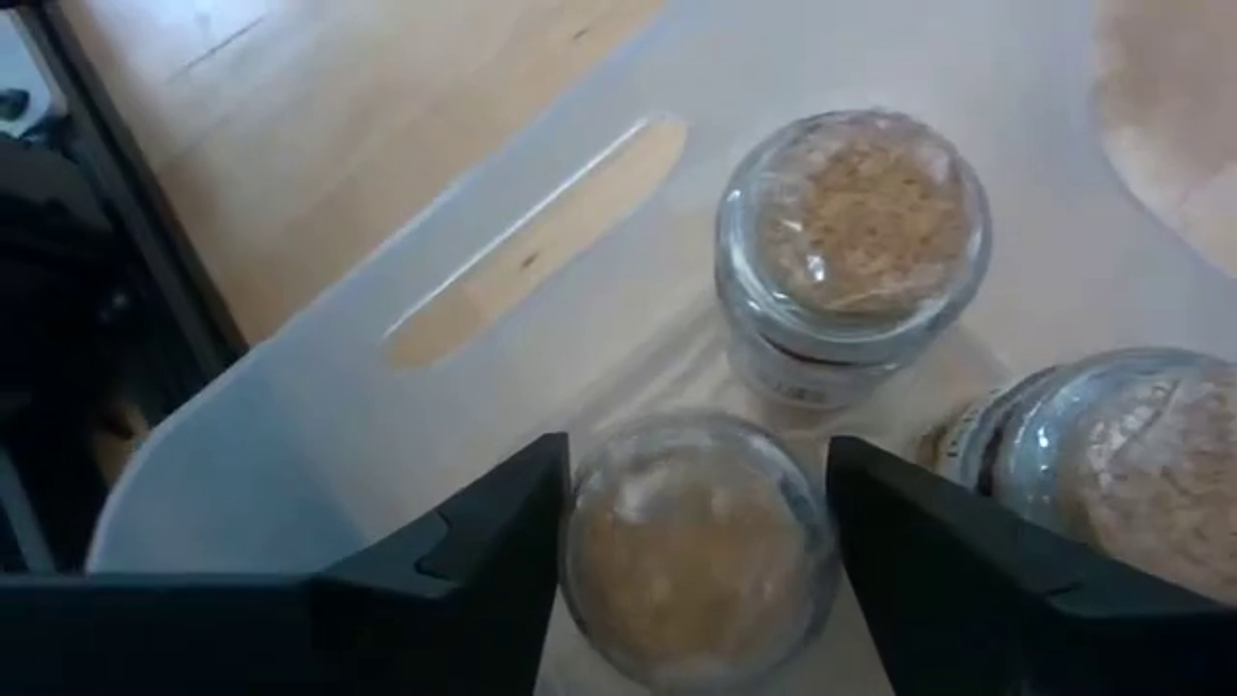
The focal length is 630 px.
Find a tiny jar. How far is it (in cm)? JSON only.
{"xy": [853, 211], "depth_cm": 8.0}
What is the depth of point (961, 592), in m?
0.068
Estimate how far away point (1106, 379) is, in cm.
7.8
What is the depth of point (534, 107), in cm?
17.2
